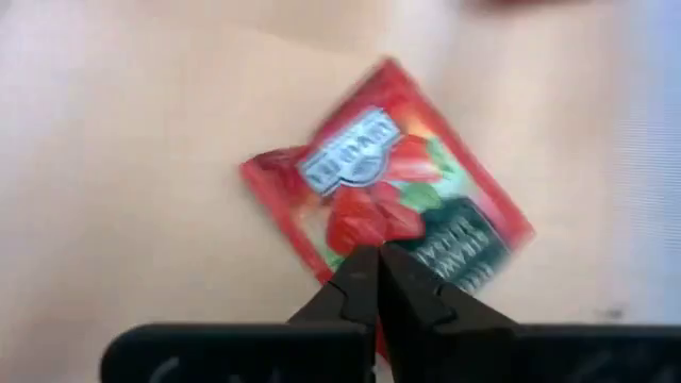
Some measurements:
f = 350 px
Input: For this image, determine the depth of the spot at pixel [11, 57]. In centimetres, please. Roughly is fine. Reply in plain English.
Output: It's about 12 centimetres away.
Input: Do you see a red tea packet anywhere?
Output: yes
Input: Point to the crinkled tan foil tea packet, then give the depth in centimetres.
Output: No crinkled tan foil tea packet in view, so I can't say.
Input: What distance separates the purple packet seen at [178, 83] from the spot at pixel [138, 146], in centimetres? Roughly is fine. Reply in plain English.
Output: I'd need a view that shows the purple packet, and this one doesn't.
